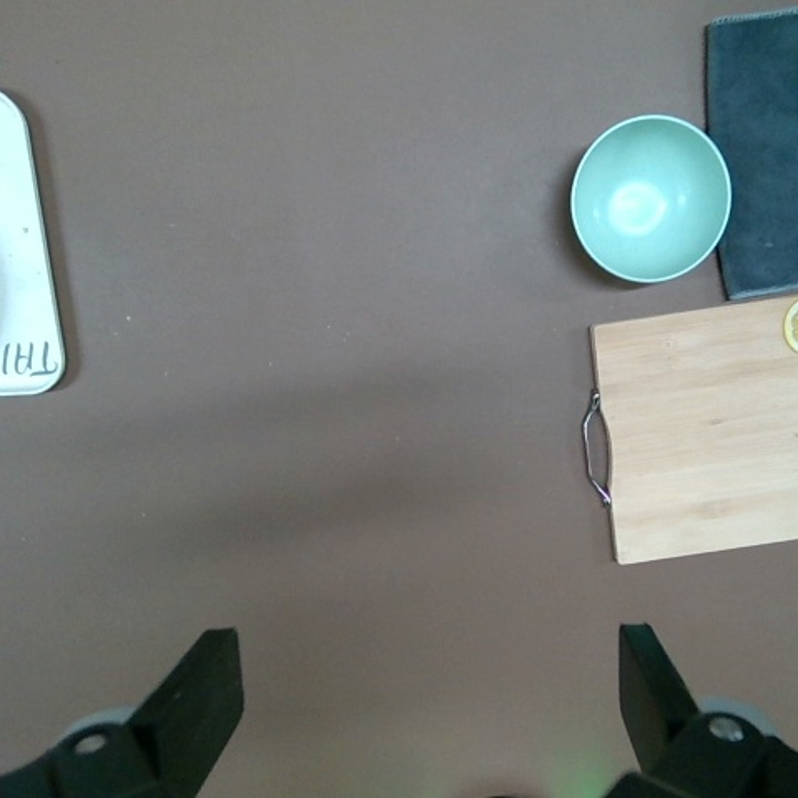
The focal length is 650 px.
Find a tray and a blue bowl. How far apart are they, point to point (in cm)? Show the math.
Tray: at (7, 348), depth: about 58.3 cm
Blue bowl: at (654, 190), depth: about 56.8 cm
Offset in the image plane: about 60.3 cm
Depth offset = 58.3 - 56.8 = 1.5 cm
Total distance = sqrt(offset in the image plane^2 + depth offset^2) = sqrt(60.3^2 + 1.5^2) = 60.3 cm
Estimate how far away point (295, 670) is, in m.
0.65
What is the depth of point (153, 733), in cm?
11.2
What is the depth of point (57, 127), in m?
0.56
